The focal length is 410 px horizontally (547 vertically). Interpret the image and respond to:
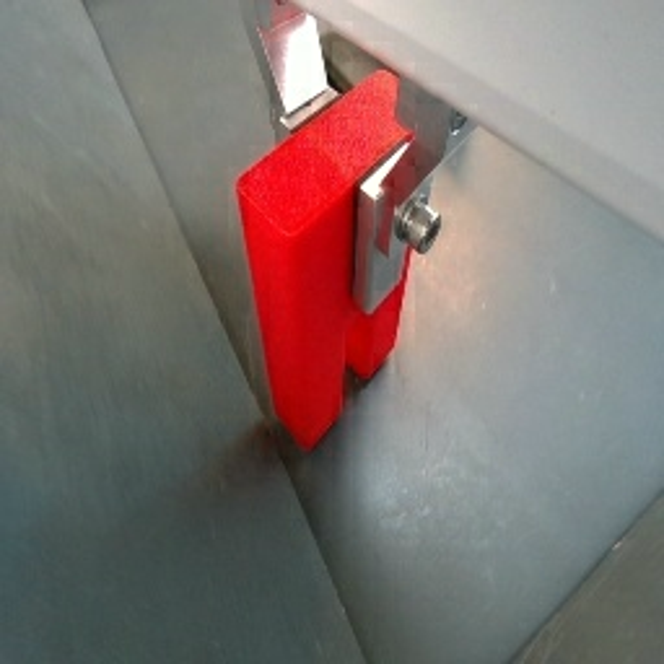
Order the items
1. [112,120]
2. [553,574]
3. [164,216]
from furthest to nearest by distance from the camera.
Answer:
[112,120], [164,216], [553,574]

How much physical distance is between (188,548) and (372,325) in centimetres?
9.8

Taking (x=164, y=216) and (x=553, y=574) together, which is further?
(x=164, y=216)

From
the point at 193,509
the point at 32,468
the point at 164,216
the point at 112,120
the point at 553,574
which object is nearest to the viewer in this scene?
the point at 32,468

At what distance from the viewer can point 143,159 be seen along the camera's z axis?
0.832ft

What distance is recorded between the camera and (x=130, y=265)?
185 mm

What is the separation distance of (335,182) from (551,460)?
0.15 m

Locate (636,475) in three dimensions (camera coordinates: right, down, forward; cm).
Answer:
(14.4, 5.0, 18.5)

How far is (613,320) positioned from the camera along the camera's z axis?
222 millimetres

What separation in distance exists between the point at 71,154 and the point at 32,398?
5.01 inches

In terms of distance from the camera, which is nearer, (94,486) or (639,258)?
(94,486)

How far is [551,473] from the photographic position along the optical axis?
18.6 centimetres

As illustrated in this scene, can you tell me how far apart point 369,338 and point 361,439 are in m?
0.04

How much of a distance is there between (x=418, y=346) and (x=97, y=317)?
0.494 feet

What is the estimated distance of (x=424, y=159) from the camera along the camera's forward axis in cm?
11.5

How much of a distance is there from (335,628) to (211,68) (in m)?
0.32

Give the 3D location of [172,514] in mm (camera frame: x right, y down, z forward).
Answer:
(-48, 44, 128)

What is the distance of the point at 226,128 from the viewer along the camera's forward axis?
292 mm

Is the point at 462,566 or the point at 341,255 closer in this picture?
the point at 341,255

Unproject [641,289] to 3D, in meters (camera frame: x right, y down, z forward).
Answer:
(0.183, -0.019, 0.231)

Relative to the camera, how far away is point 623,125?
0.185 feet

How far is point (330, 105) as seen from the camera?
0.429 ft

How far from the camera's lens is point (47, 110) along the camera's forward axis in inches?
8.48
